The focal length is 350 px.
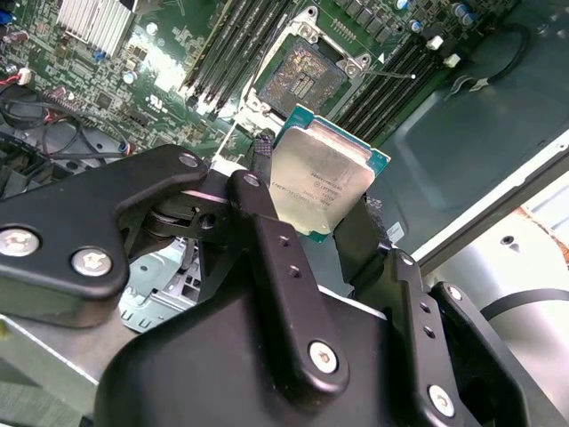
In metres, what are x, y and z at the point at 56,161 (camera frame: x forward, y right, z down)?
(0.313, -0.203, -0.045)

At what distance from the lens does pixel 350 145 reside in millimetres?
142

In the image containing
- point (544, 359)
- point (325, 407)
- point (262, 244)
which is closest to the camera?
point (325, 407)

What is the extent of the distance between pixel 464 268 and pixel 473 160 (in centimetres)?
19.4

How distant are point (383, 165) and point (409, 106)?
0.186 m

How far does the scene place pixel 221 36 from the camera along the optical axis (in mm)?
274

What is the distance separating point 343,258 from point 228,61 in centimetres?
20.8

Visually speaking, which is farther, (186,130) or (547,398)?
(186,130)

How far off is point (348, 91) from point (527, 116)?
0.138 metres

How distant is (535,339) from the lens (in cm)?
29.4

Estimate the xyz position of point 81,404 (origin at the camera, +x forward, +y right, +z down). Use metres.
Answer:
(0.060, -0.035, 0.033)

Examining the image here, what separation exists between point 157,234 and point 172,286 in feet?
0.825

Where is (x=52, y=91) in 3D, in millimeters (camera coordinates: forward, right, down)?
(301, -200, -104)

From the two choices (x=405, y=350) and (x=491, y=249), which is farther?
(x=491, y=249)

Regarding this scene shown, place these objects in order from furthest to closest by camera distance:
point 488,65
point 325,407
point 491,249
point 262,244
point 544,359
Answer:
point 491,249
point 544,359
point 488,65
point 262,244
point 325,407

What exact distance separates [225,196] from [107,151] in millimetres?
271

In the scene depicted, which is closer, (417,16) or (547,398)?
(547,398)

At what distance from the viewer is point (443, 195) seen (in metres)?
0.221

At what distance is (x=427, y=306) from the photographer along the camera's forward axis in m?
0.095

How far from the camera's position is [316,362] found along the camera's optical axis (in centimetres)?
6.0

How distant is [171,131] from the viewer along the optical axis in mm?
321

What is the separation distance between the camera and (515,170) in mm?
173

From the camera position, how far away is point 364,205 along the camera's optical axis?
0.144m
